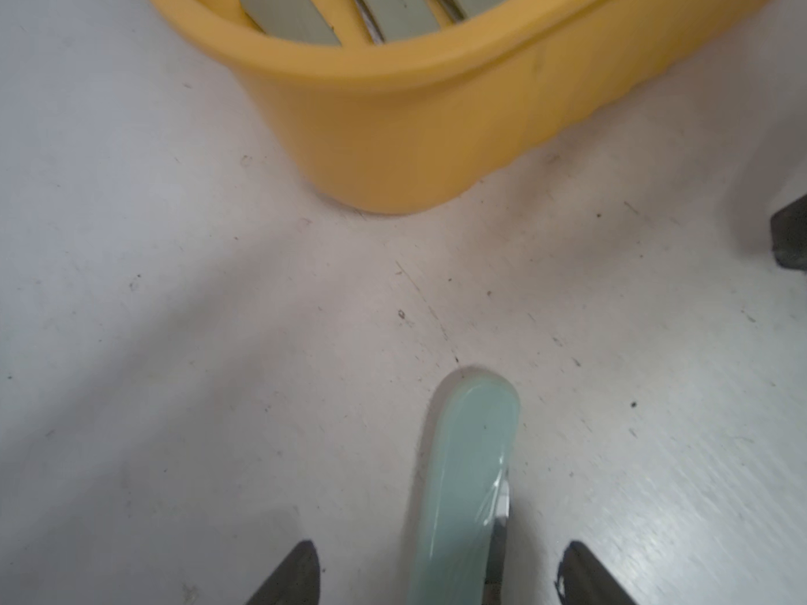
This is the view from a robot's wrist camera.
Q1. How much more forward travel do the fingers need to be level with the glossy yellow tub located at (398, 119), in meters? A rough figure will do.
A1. 0.03 m

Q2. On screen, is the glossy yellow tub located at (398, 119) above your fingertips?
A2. yes

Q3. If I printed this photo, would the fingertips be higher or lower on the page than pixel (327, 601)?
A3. higher

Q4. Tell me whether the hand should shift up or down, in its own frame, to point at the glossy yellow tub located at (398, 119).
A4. up

